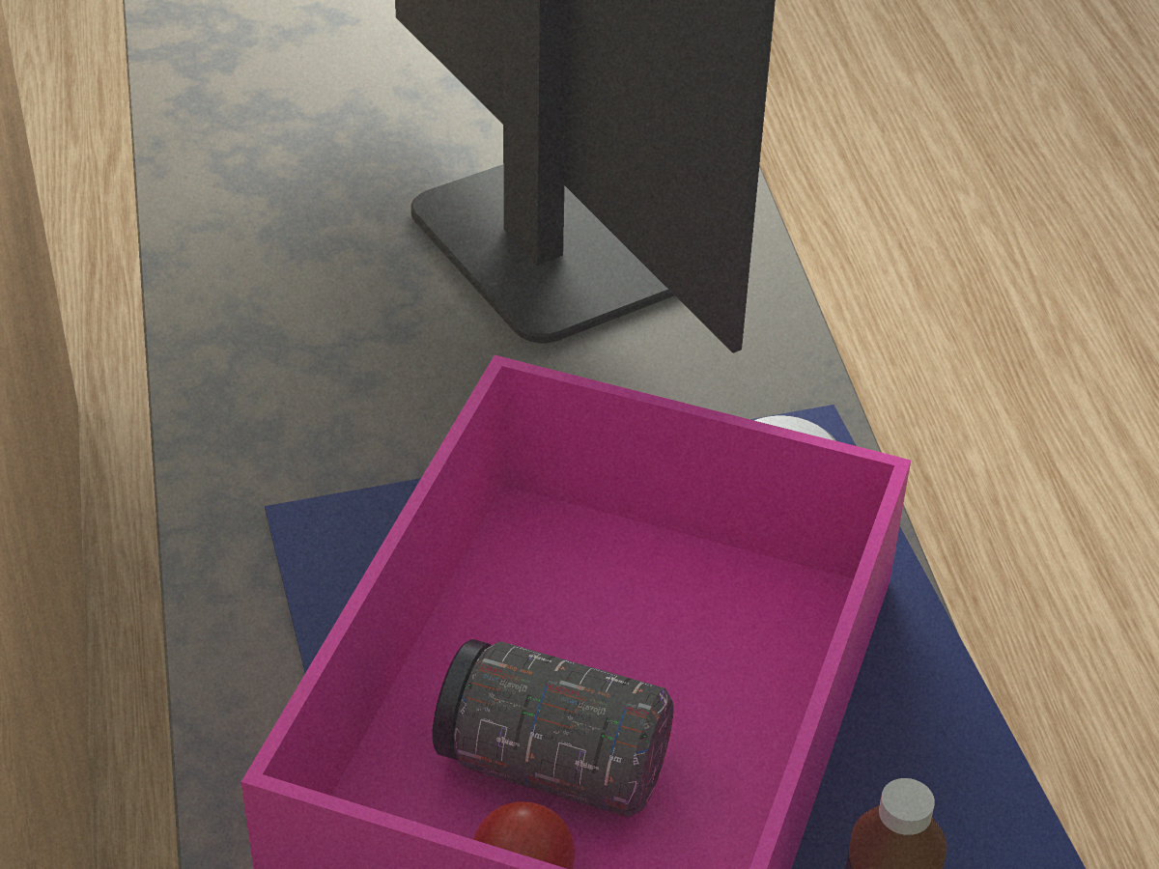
- the monitor at (618, 143) camera depth (metres): 1.6
- camera-nearest of the spot at (912, 494) and the jar at (553, 725): jar at (553, 725)
- measured depth of the spot at (65, 31) (metres): 3.6
- line length the jar at (553, 725) to the monitor at (618, 143) (metres): 0.5
